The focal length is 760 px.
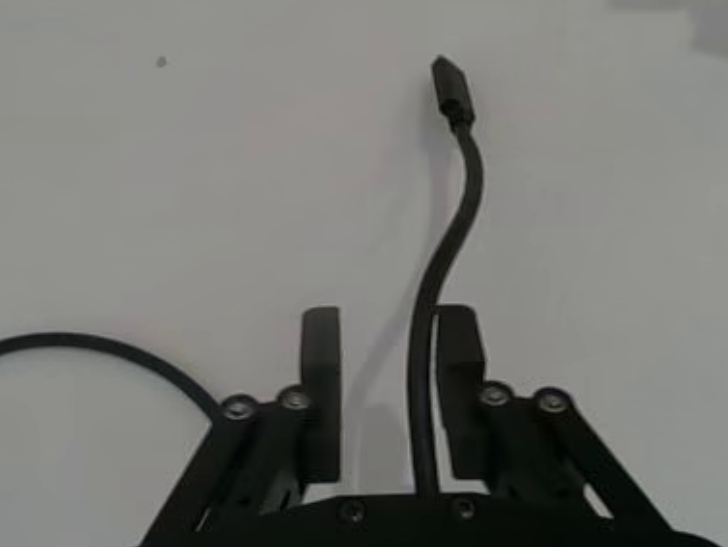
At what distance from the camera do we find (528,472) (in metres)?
0.136

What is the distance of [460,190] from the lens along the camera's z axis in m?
0.257

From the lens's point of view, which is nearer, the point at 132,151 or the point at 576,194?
the point at 576,194

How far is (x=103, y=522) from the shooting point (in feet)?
0.783

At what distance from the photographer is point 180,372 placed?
0.252 meters

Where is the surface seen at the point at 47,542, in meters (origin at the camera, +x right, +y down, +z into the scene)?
(-0.101, 0.086, 0.239)

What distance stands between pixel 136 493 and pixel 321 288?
3.50 inches

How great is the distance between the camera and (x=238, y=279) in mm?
268

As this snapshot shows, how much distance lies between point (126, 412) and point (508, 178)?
15.0cm

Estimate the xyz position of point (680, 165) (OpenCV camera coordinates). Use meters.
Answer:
(0.100, -0.034, 0.239)

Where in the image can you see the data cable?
(472, 190)

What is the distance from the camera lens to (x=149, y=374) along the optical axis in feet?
0.855

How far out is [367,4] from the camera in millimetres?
306

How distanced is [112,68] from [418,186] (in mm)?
158

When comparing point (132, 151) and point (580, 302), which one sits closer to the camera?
point (580, 302)

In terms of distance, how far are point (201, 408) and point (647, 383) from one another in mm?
136

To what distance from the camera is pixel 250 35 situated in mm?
319

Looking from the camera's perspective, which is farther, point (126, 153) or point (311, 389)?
point (126, 153)
